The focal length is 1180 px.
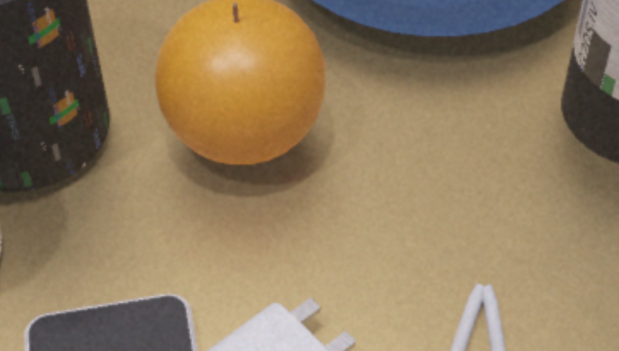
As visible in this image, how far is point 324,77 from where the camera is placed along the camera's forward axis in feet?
1.782

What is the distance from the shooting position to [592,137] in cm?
56.6

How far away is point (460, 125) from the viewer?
583 mm

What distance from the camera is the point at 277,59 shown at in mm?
518

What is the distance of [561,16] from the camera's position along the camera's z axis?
2.073 feet

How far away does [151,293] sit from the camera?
1.708 ft

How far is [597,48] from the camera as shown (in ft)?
1.744
